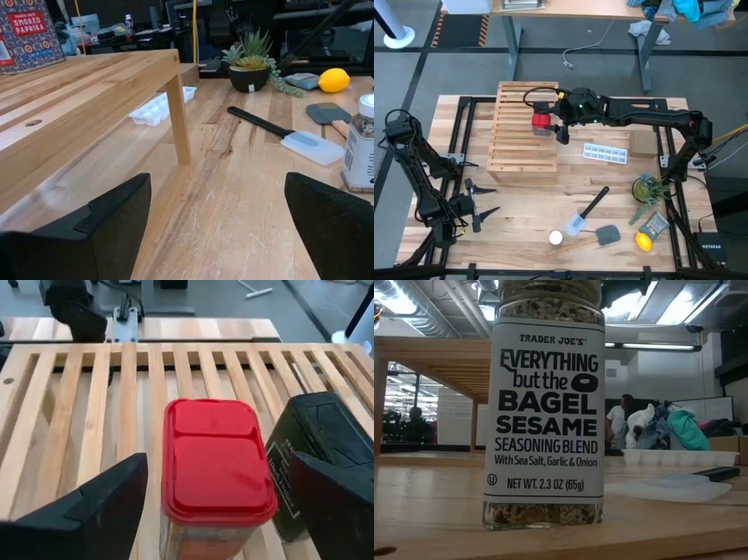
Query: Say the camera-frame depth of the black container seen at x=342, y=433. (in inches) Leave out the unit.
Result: 5.2
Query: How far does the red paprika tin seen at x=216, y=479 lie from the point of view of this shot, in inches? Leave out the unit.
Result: 4.4
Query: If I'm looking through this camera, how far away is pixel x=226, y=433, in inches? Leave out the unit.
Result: 5.0
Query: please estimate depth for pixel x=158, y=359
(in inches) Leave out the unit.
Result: 11.4
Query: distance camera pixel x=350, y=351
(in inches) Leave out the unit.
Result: 13.1
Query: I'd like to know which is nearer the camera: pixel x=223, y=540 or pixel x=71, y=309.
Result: pixel x=223, y=540
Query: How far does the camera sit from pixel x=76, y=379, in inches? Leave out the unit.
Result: 10.3
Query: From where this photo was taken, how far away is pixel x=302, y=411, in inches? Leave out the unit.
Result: 5.5
